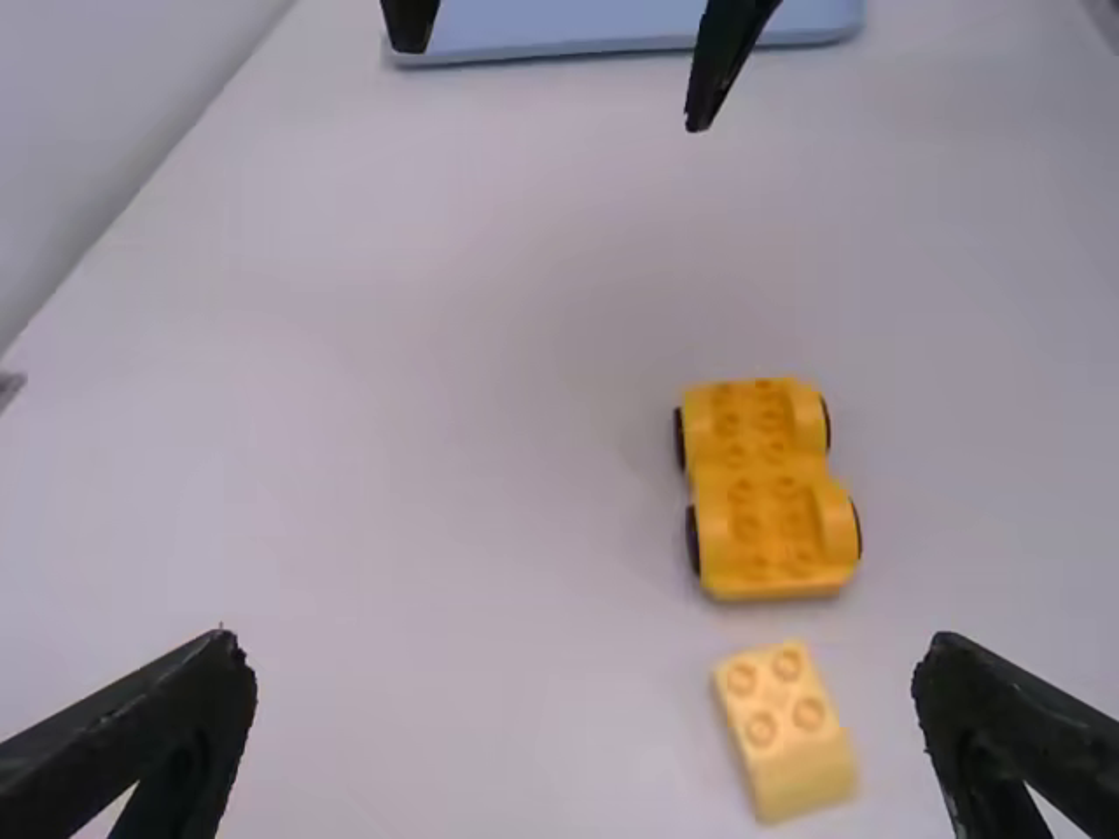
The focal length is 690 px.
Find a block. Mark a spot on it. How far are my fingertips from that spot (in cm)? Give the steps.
Where the fingertips would meet: pixel (578, 673), depth ≈ 9.5 cm
Block: pixel (784, 731), depth ≈ 21.0 cm
Forward = object depth − fingertip depth = 21.0 − 9.5 = 11.5 cm
Right of the fingertips ≈ 6.4 cm
Down from the fingertips ≈ 6.0 cm
Straight-line distance = √(forward² + right² + down²) = √(11.5² + 6.4² + 6.0²) = 14.5 cm
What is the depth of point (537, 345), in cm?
35.0
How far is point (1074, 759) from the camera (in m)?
0.066
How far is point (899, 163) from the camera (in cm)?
39.6
